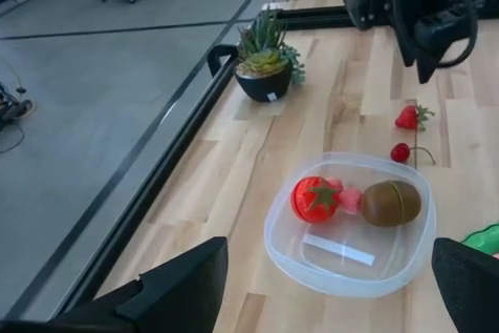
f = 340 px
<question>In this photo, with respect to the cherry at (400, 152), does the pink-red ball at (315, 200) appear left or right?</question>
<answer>left</answer>
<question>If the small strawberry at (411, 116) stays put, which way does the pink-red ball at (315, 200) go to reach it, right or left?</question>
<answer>right</answer>
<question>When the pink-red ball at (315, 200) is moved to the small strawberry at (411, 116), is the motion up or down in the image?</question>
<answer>up</answer>
